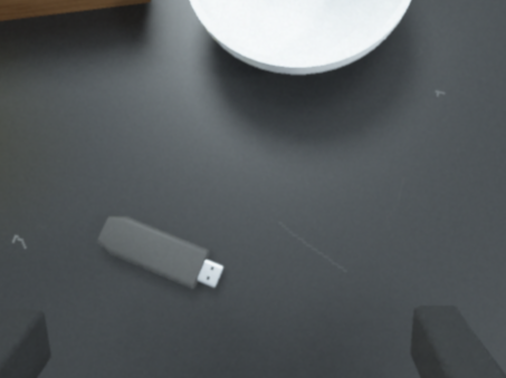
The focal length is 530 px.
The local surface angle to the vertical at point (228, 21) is 50°.
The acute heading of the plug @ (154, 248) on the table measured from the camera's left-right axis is 23°.
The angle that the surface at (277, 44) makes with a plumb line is 90°.
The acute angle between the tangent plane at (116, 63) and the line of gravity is 90°.
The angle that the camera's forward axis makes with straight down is 14°.
